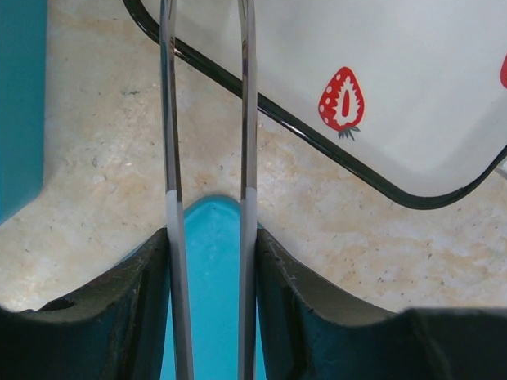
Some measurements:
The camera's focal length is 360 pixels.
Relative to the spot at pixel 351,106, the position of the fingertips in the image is lower.
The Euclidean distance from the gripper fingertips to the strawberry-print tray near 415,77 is 6.7 inches.
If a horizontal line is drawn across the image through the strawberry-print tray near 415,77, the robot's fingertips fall below it.
